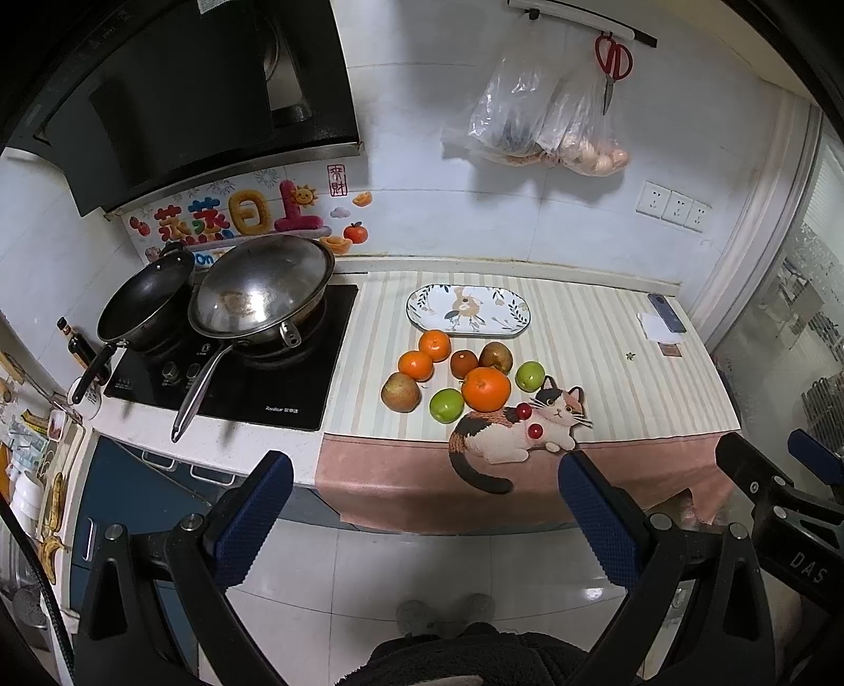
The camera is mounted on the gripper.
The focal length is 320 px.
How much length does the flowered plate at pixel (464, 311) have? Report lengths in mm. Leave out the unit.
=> 280
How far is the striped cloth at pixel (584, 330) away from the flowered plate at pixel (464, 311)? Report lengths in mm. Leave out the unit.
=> 294
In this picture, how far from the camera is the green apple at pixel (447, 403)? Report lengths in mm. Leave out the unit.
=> 530
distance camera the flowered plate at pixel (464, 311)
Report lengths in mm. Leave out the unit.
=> 720
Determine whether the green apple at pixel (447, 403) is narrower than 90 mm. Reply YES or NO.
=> YES.
